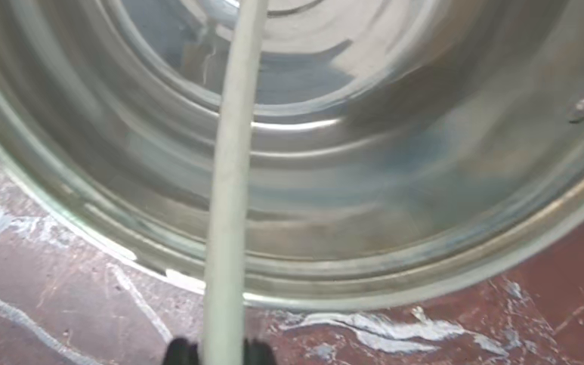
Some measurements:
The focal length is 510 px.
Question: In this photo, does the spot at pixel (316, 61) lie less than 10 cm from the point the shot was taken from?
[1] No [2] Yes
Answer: 1

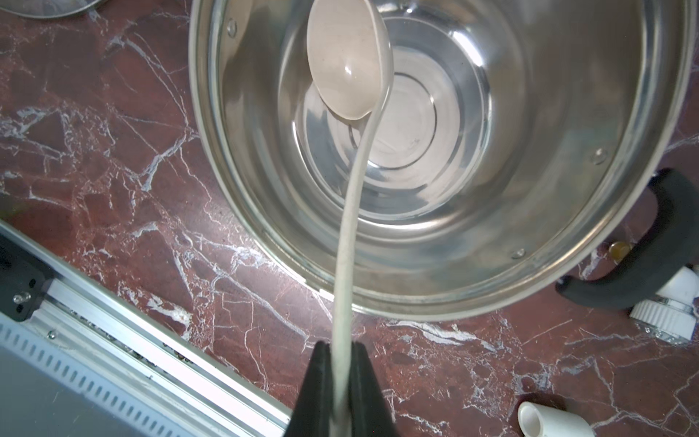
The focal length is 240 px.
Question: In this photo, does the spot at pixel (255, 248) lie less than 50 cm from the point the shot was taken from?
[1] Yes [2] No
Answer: 1

